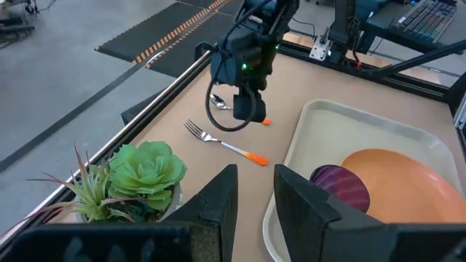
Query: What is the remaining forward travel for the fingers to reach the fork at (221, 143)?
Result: The fork at (221, 143): 15.8 in.
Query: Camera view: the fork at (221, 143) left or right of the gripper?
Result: Looks like left.
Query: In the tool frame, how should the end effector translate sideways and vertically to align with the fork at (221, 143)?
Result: It's 1.7 in left and 5.8 in down.
